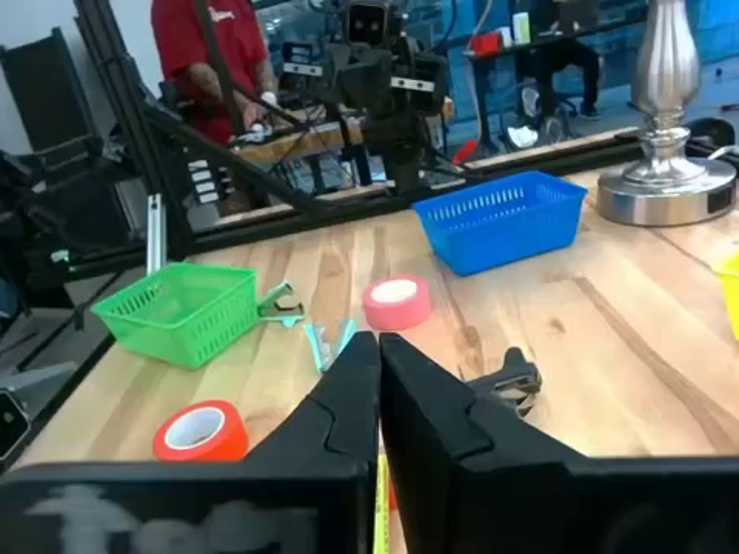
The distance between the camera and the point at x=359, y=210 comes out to 0.751m.
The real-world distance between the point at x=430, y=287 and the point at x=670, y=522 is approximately 0.476m.
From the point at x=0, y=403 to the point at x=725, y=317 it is 0.559m.
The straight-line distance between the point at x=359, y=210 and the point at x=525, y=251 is 0.302m.
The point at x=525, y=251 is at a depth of 0.516m.
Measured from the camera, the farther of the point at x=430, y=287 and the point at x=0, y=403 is the point at x=430, y=287.
